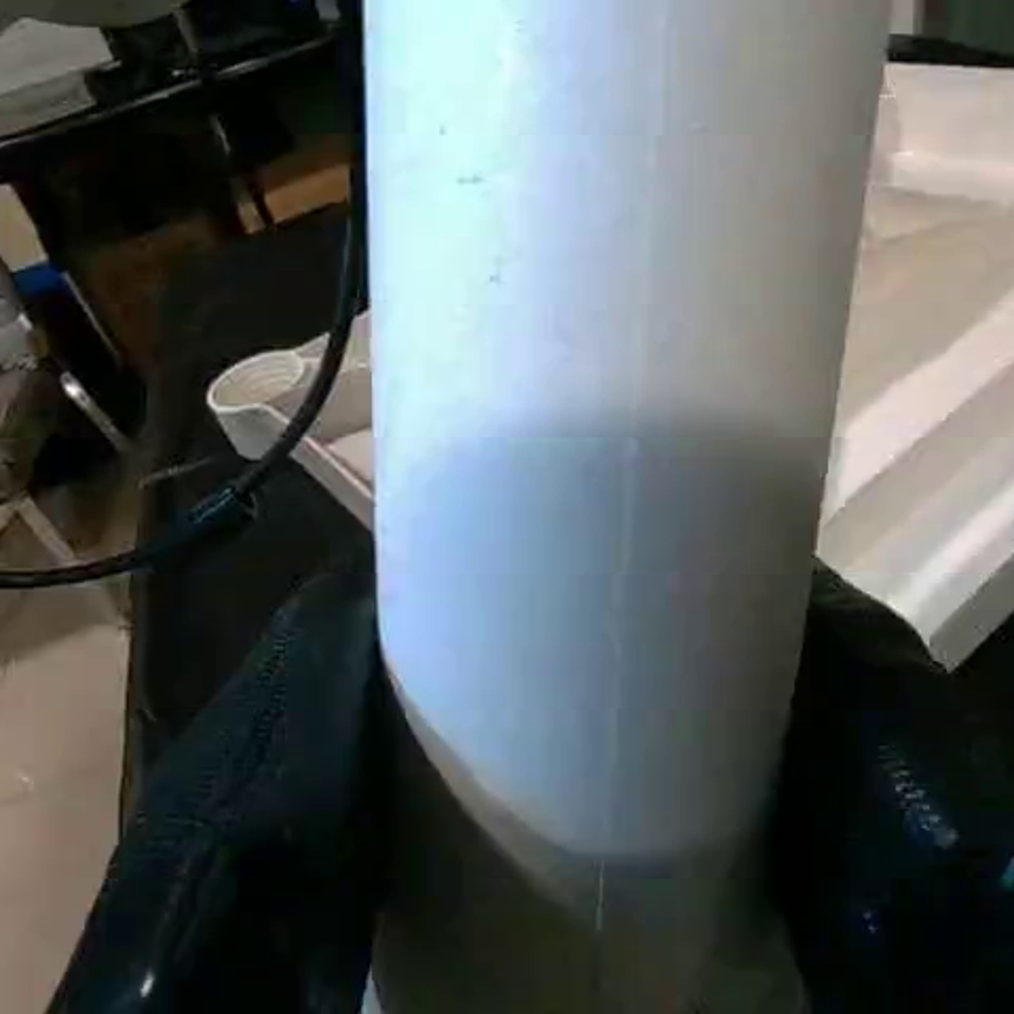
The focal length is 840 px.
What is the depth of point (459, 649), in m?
0.071
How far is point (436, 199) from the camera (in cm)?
6.3
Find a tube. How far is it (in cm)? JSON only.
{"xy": [617, 184], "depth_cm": 5.8}
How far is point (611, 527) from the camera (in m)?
0.064
